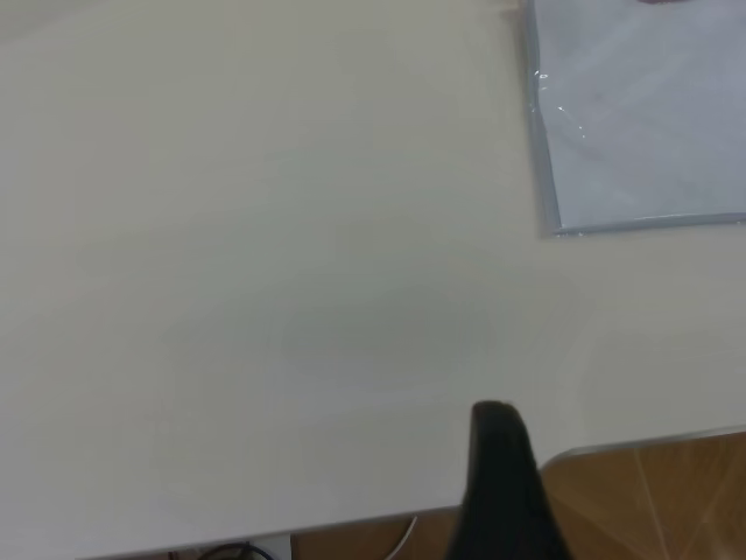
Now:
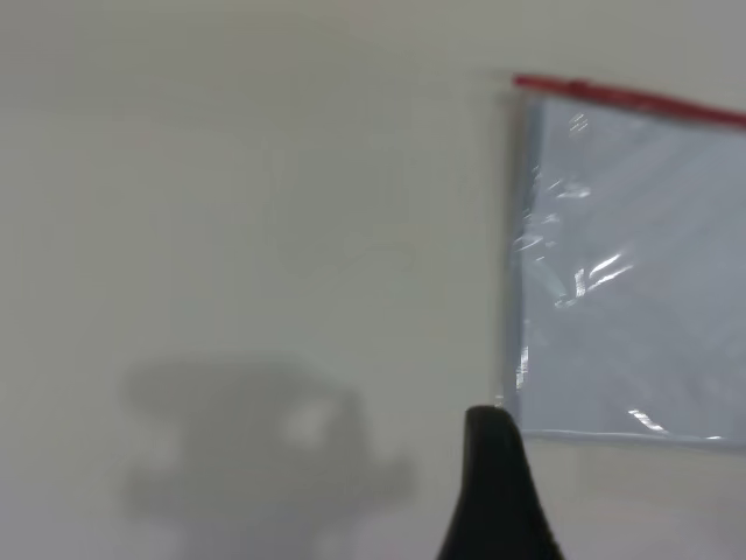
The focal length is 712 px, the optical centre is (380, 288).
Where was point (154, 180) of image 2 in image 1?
[245, 110]
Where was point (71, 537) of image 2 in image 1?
[214, 347]
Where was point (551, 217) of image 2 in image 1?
[555, 80]
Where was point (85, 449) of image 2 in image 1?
[218, 286]
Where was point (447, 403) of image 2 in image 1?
[496, 218]
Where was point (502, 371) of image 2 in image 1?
[539, 190]
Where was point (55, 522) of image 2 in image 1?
[201, 338]
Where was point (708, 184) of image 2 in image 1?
[681, 35]
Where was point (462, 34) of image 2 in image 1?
out of view
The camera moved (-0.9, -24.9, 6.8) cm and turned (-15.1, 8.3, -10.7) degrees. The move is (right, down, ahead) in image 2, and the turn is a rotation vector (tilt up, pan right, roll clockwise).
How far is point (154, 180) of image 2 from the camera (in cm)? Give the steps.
Same point in image 1: (245, 110)
Lens distortion: small
With the camera's turn undone = (245, 110) rotated by (15.1, -8.3, 10.7) degrees = (172, -157)
Parallax in y = -157 - 180 = -337 px
Pixels from centre = -157 - 288 = -445 px
Depth = (focal length * move down - pixels from centre * move ahead) / parallax = (712 * (-24.9) - (-445) * 6.8) / (-337) = (-17728.8 - (-3026)) / (-337) = -14702.8 / (-337) = 43.6 cm
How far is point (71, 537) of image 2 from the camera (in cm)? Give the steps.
Same point in image 1: (214, 347)
Lens distortion: small
With the camera's turn undone = (214, 347) rotated by (15.1, -8.3, 10.7) degrees = (106, 112)
Parallax in y = 112 - 537 = -425 px
Pixels from centre = 112 - 288 = -176 px
Depth = (focal length * move down - pixels from centre * move ahead) / parallax = (712 * (-24.9) - (-176) * 6.8) / (-425) = (-17728.8 - (-1196.8)) / (-425) = -16532 / (-425) = 38.9 cm
